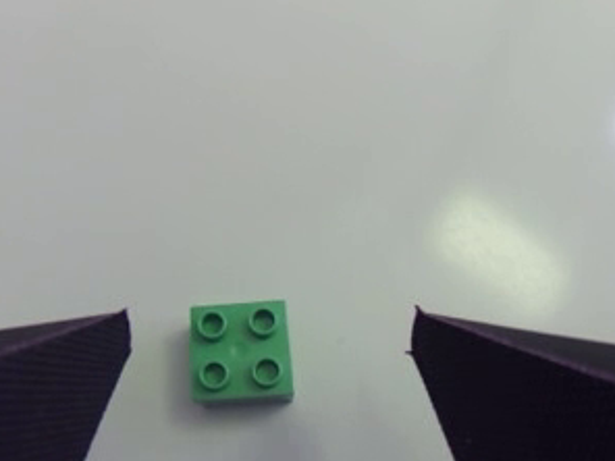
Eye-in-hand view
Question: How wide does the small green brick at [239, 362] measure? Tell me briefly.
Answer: Best guess: 1.2 inches.

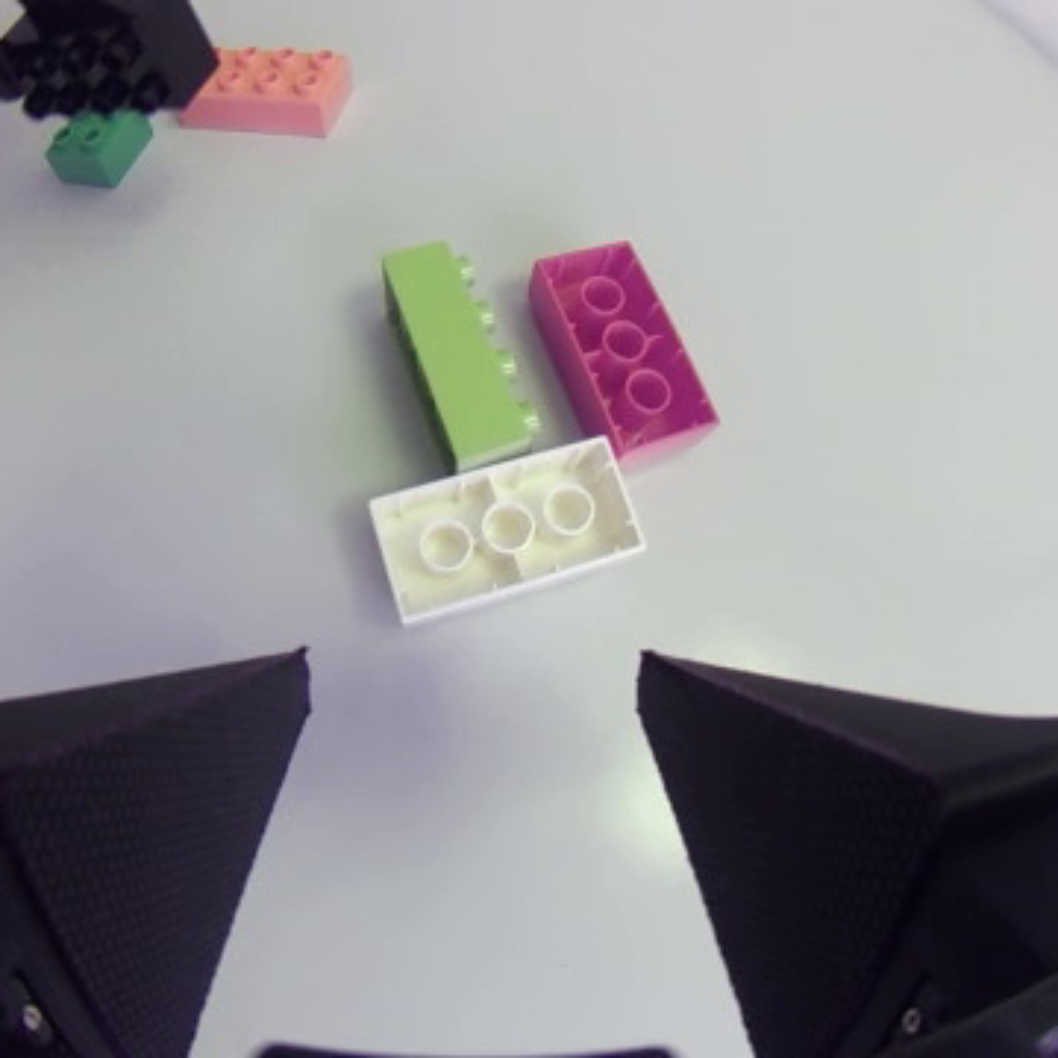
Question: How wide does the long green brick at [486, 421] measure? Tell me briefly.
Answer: Best guess: 0.8 inches.

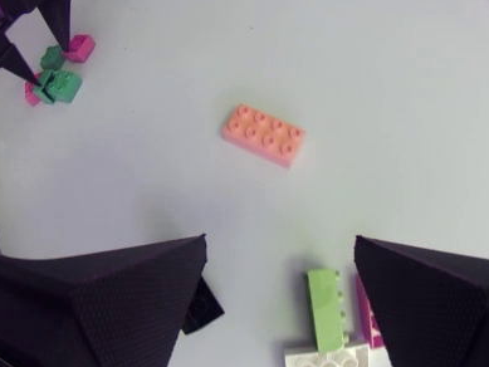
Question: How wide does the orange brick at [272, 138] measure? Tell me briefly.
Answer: Best guess: 1.3 inches.

